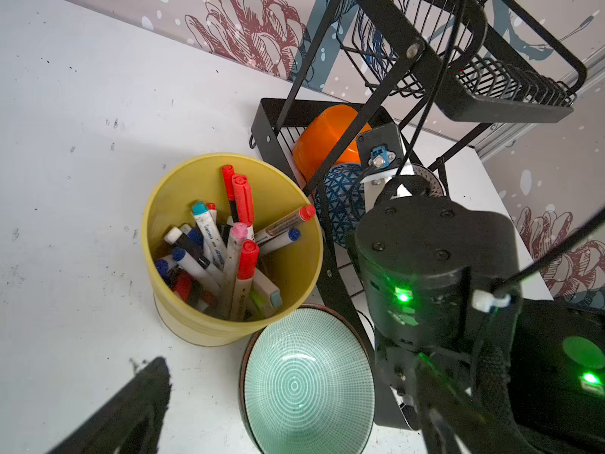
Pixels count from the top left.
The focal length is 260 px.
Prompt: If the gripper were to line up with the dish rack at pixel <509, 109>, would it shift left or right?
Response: Right.

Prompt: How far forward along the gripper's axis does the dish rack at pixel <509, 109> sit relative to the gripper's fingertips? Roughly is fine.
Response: Roughly 0.14 metres.

